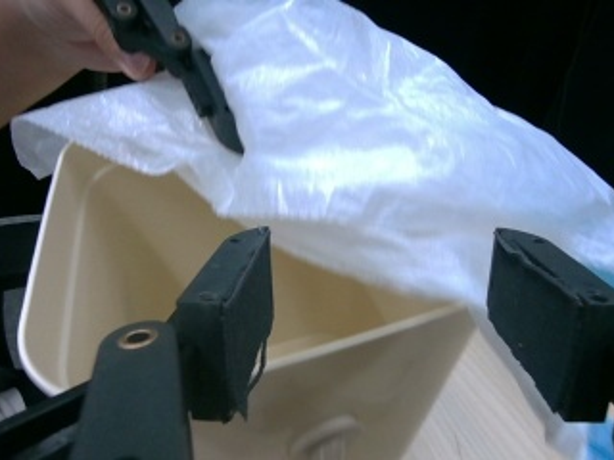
The range from the camera to the point at column 183, row 148 is 17.6 cm.
The point at column 555, row 58 sits 142.1 cm from the camera.
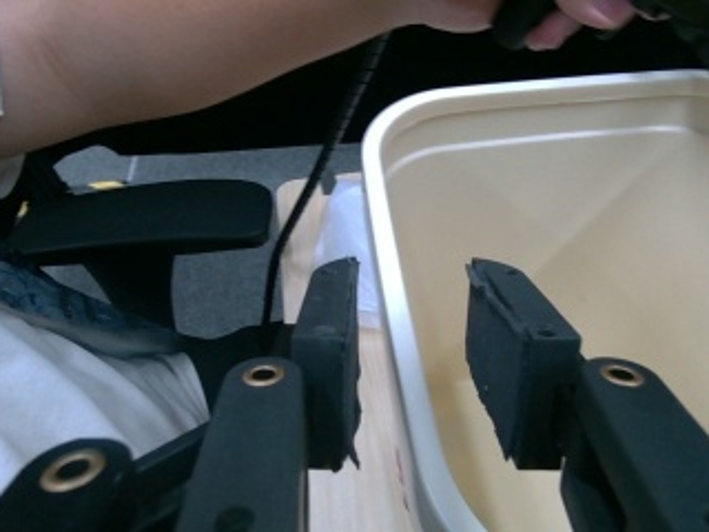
The range from the camera to the point at column 280, row 162 is 159.4 cm.
The point at column 222, row 160 sits 162.2 cm from the camera.
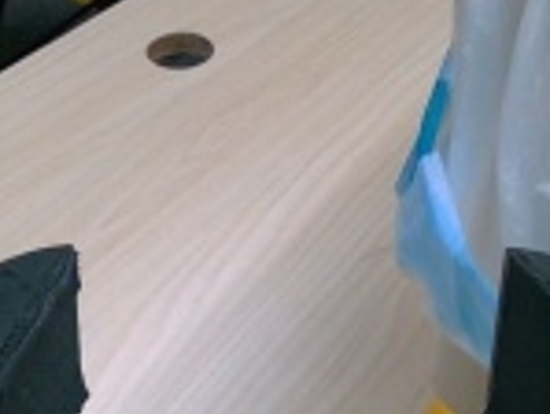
The range from the camera to the point at column 186, row 219 is 46.1 cm.
The point at column 430, row 123 sits 18.0 cm from the camera.
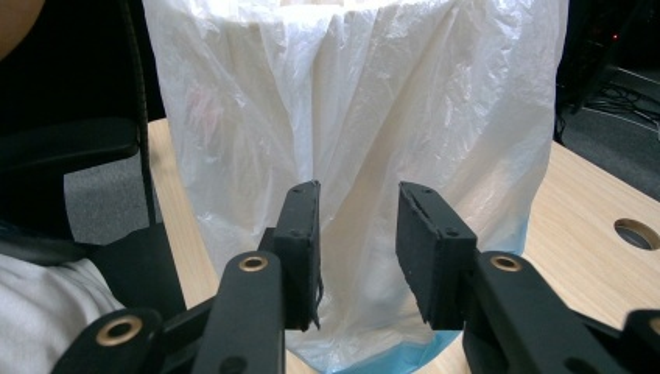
The range from the camera to the point at column 44, row 200 is 45.0 cm.
The point at column 603, row 155 sits 153.5 cm from the camera.
